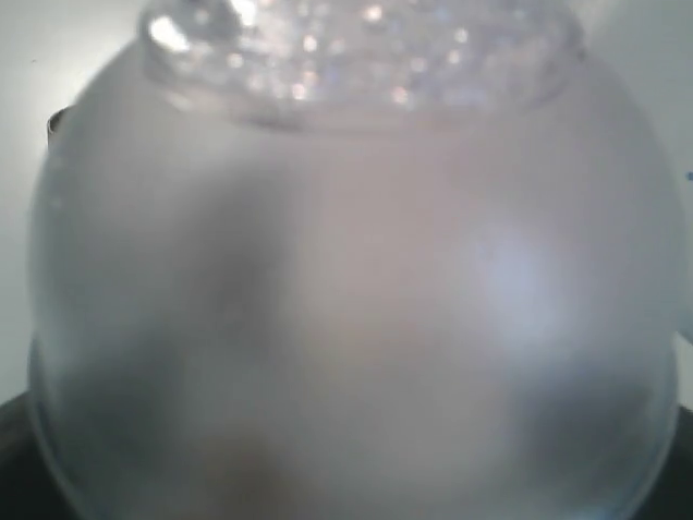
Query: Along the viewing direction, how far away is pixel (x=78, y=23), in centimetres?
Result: 73.7 centimetres
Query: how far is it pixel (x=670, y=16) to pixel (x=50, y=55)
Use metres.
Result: 0.641 metres
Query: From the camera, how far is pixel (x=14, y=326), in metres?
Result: 0.324 metres
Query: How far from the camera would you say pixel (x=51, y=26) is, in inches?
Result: 28.3 inches
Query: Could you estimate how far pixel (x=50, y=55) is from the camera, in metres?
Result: 0.637 metres
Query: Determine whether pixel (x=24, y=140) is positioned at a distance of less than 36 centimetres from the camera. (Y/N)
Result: N
